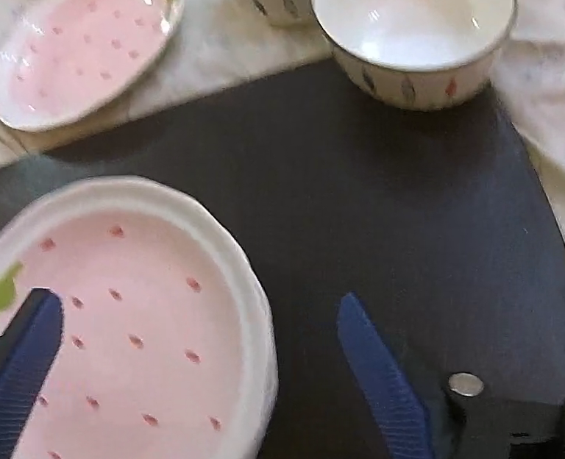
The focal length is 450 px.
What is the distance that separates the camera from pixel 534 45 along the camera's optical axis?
0.227 metres

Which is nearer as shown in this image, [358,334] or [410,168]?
[358,334]

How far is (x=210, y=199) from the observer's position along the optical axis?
0.262 metres

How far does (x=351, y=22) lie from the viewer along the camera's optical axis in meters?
0.238

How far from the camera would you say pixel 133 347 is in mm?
222

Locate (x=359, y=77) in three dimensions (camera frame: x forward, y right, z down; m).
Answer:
(0.221, 0.041, -0.076)

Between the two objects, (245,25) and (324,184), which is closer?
(324,184)

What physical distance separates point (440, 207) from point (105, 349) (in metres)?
0.190

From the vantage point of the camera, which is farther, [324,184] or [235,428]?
[324,184]

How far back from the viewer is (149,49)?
1.073 feet

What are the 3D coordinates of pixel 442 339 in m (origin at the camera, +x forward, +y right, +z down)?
(0.202, 0.077, 0.053)

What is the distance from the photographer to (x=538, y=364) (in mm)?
184

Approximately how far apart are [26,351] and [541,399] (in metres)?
0.208

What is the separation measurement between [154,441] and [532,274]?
198mm

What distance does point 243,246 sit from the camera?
246 mm

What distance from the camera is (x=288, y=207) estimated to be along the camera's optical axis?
247mm

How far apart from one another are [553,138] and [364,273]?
128 mm

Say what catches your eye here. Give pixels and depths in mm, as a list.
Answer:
- bowls (413, 18): 250 mm
